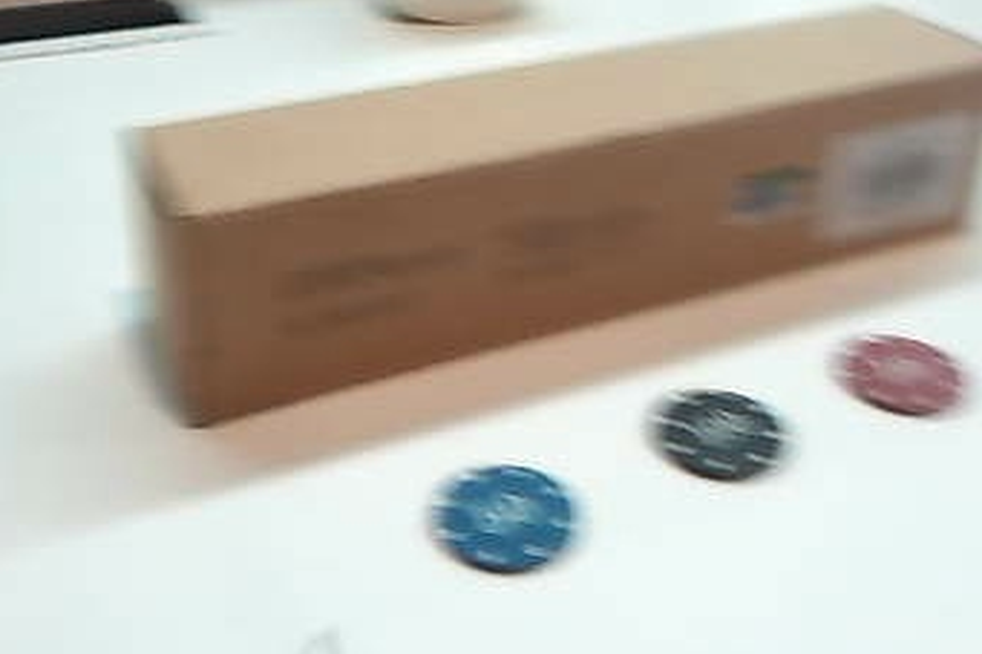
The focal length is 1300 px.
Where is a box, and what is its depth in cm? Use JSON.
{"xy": [378, 231], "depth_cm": 36.5}
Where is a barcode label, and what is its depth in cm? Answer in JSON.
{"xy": [897, 174], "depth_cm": 44.7}
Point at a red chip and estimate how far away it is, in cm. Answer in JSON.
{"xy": [888, 373], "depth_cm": 39.7}
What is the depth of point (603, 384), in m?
0.39
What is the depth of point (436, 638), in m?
0.30
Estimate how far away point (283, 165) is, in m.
0.37
